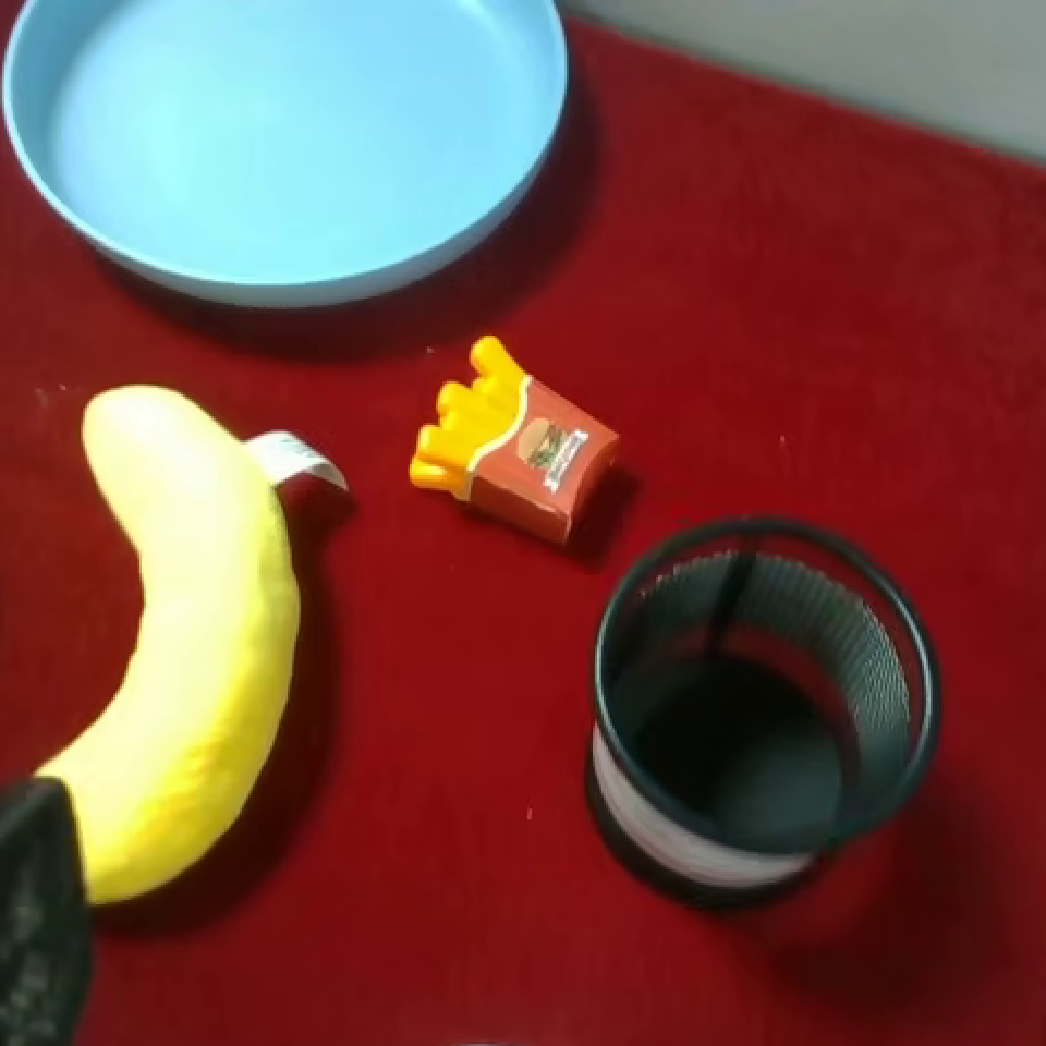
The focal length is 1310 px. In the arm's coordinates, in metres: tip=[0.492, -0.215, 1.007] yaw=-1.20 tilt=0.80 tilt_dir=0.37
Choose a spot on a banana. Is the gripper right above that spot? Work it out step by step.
Banana: pixel (164, 768)
Going straight down, the gripper lands at: (558, 1034)
Offset right in the picture ≈ -0.110 m
Offset up in the picture ≈ 0.068 m
Picture right, in the arm's axes = (cos(yaw), sin(yaw)) = (cos(-1.20), sin(-1.20)) = (0.362, -0.932)
Picture up, in the arm's axes = (-sin(yaw), cos(yaw)) = (0.932, 0.362)
Move = offset right × picture right + offset up × picture up = -0.110 × (0.362, -0.932) + 0.068 × (0.932, 0.362) = (0.024, 0.127) m
New position = tip + move = (0.492, -0.215) + (0.024, 0.127) = (0.516, -0.088) m
Distance to move = √(0.024² + 0.127²) = 0.129 m
Lined up (within 0.02 m)? 0.129 ≥ 0.02, so no
